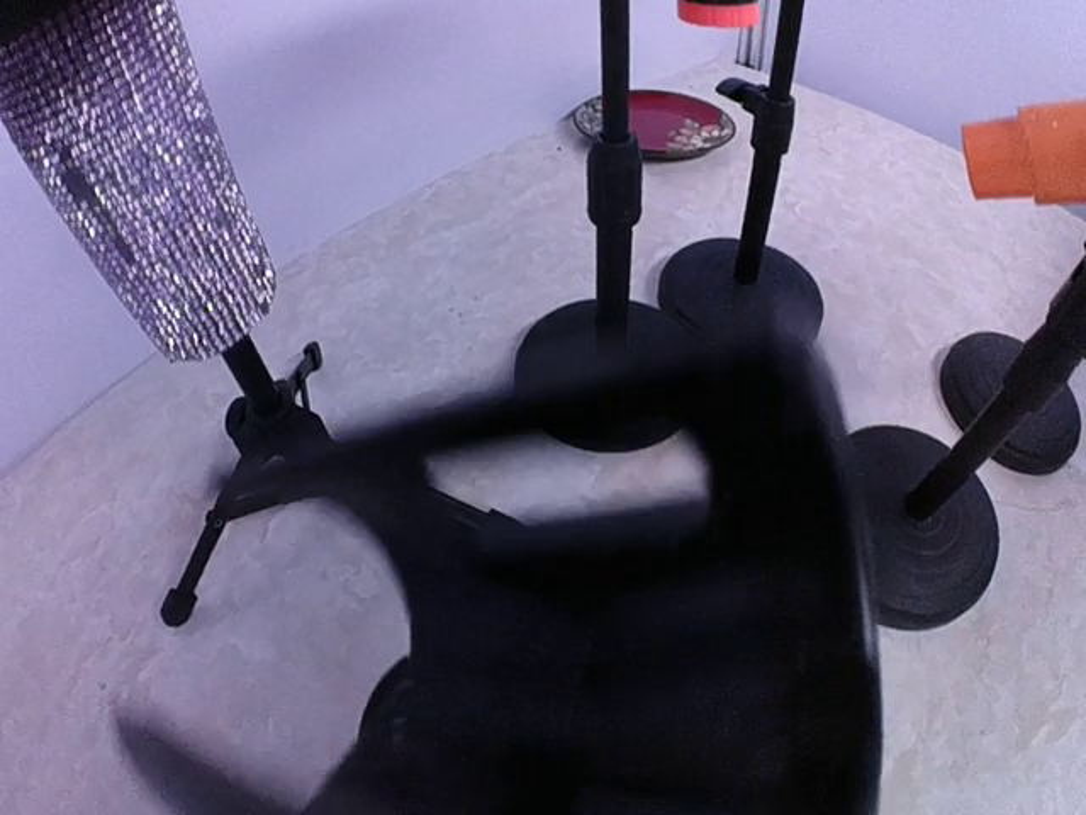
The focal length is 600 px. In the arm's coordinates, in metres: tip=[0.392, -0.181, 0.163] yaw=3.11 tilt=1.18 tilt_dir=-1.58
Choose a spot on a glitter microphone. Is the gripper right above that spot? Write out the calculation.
Glitter microphone: pixel (107, 118)
Where the gripper would land: (573, 786)
Offset right in the image ≈ -0.067 m
Offset up in the image ≈ 0.061 m
Image right, in the arm's axes = (cos(yaw), sin(yaw)) = (cos(3.11), sin(3.11)) = (-1.000, 0.032)
Image up, in the arm's axes = (-sin(yaw), cos(yaw)) = (-0.032, -1.000)
Move = offset right × image right + offset up × image up = -0.067 × (-1.000, 0.032) + 0.061 × (-0.032, -1.000) = (0.065, -0.063) m
Target = tip + move = (0.392, -0.181) + (0.065, -0.063) = (0.457, -0.244) m
Length of the move = √(0.065² + (-0.063)²) = 0.091 m
Lined up (within 0.02 m)? 0.091 ≥ 0.02, so no
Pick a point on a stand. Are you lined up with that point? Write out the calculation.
Stand: pixel (718, 287)
Where the gripper would land: (573, 786)
Offset right in the image ≈ 0.105 m
Offset up in the image ≈ 0.274 m
Image right, in the arm's axes = (cos(yaw), sin(yaw)) = (cos(3.11), sin(3.11)) = (-1.000, 0.032)
Image up, in the arm's axes = (-sin(yaw), cos(yaw)) = (-0.032, -1.000)
Move = offset right × image right + offset up × image up = 0.105 × (-1.000, 0.032) + 0.274 × (-0.032, -1.000) = (-0.114, -0.271) m
Target = tip + move = (0.392, -0.181) + (-0.114, -0.271) = (0.278, -0.452) m
Length of the move = √((-0.114)² + (-0.271)²) = 0.294 m
Lined up (within 0.02 m)? 0.294 ≥ 0.02, so no
